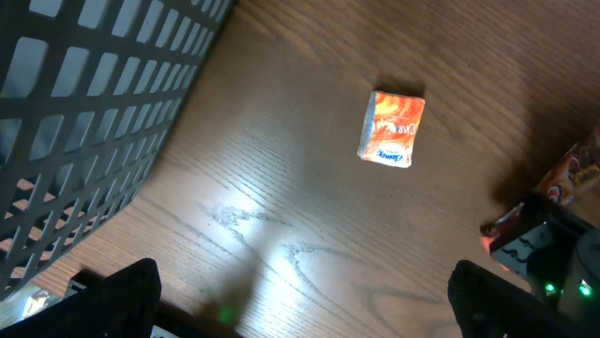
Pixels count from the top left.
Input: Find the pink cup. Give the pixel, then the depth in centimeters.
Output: Not visible.
Input: Distance from camera to pixel <97, 220>: does it exceed 10 cm?
Output: Yes.
Input: Do you see an orange carton anywhere?
Output: Yes.
